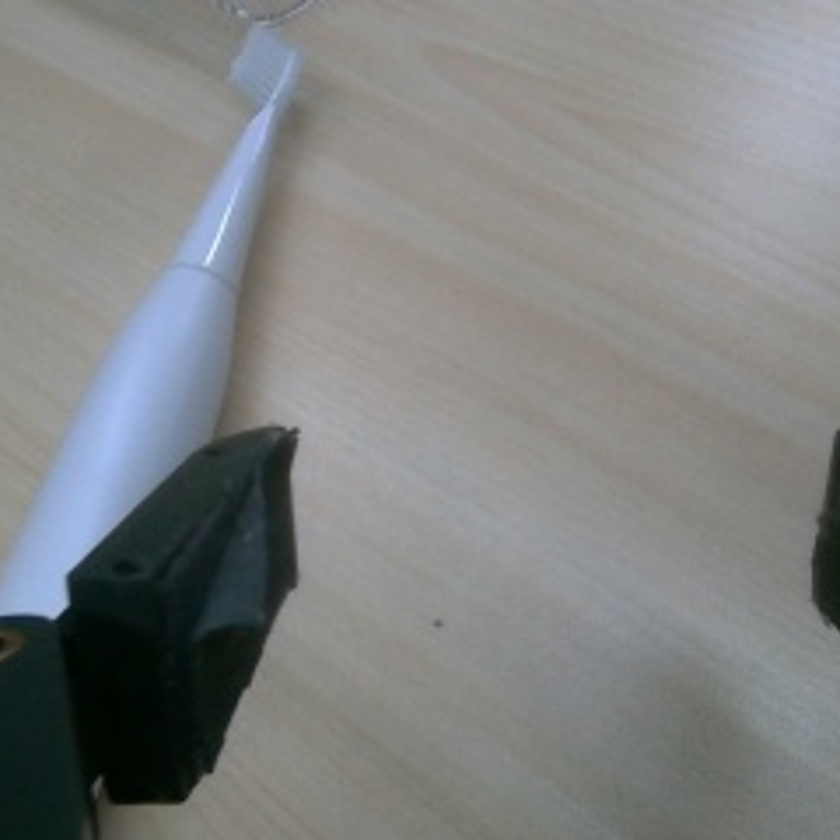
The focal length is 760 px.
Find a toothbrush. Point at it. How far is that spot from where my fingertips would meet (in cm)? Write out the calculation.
Where the fingertips would meet: pixel (544, 478), depth ≈ 11.2 cm
Toothbrush: pixel (159, 383), depth ≈ 14.7 cm
Forward = object depth − fingertip depth = 14.7 − 11.2 = 3.5 cm
Right of the fingertips ≈ -7.2 cm
Down from the fingertips ≈ -1.6 cm
Distance = √(forward² + right² + down²) = √(3.5² + (-7.2)² + (-1.6)²) = 8.2 cm
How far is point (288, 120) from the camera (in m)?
0.20
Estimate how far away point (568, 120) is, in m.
0.20
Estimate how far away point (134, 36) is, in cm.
22.4
